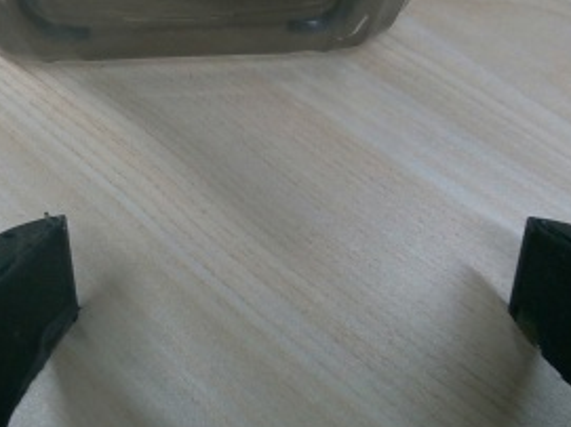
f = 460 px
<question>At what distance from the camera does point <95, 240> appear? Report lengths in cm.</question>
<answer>10.3 centimeters</answer>
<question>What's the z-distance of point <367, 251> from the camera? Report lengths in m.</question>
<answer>0.106 meters</answer>
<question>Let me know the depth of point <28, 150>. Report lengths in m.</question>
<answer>0.112 meters</answer>
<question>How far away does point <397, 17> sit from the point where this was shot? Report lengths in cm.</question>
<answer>13.9 centimeters</answer>
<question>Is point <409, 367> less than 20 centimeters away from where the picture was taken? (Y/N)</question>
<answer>Y</answer>
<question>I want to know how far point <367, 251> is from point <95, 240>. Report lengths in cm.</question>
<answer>6.2 centimeters</answer>
